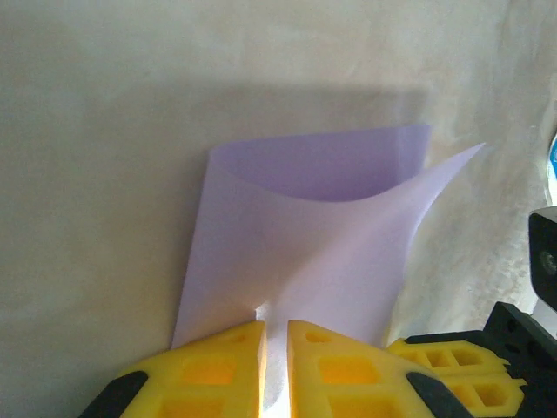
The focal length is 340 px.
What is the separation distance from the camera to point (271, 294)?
0.300ft

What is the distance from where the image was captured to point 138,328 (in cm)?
6.8

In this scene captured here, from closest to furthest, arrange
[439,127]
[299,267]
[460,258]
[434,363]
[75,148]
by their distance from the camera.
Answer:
[75,148]
[299,267]
[439,127]
[434,363]
[460,258]

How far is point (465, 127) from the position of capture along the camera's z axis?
0.472 feet

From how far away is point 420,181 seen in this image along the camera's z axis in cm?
12.9

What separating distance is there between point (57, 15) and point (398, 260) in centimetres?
13.0

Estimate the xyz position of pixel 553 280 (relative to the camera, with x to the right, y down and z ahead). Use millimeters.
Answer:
(113, 28, 137)

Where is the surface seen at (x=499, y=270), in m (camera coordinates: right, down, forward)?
(0.186, 0.048, 0.278)

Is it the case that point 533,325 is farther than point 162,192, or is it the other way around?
point 533,325

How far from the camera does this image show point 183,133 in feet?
0.202

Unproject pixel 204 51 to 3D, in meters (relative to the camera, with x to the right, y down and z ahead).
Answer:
(-0.012, -0.028, 0.059)

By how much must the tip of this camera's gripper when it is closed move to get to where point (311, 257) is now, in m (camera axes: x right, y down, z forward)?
(0.010, -0.021, 0.004)

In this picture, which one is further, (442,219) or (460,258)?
(460,258)

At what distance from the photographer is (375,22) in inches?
3.39

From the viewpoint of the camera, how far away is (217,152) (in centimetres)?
6.7

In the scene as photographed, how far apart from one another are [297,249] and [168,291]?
0.037 meters

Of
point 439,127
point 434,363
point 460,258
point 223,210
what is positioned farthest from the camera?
point 460,258

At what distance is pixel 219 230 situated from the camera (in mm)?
74

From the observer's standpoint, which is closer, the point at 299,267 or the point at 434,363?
the point at 299,267

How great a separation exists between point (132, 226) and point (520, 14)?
0.179 meters

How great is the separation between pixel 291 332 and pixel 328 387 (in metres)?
0.023

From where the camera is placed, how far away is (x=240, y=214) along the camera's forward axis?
0.076 m

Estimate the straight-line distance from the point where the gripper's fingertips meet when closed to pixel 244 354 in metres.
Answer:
0.024

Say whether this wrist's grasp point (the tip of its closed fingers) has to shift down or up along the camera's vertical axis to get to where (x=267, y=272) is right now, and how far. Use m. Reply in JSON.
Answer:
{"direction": "up", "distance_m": 0.019}

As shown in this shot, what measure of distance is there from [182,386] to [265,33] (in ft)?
0.222

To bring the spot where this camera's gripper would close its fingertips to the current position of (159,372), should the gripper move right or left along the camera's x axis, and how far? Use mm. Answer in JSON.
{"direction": "left", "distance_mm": 22}
